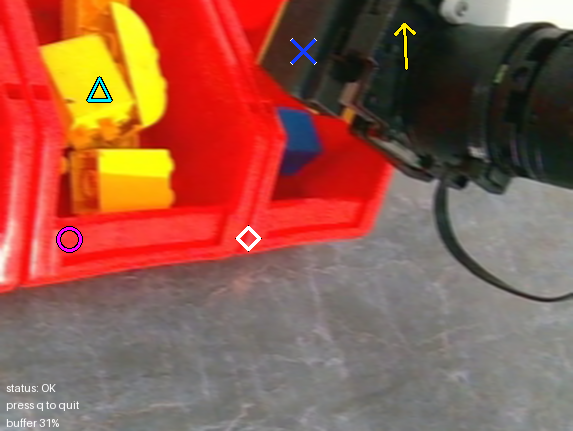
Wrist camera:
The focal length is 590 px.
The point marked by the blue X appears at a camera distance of 0.275 m.
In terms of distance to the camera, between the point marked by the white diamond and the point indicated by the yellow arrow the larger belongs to the point marked by the white diamond.
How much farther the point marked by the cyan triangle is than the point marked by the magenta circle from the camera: 0.036 m.
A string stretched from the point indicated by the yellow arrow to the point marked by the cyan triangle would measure 0.136 m.
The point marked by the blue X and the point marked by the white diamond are 0.096 m apart.
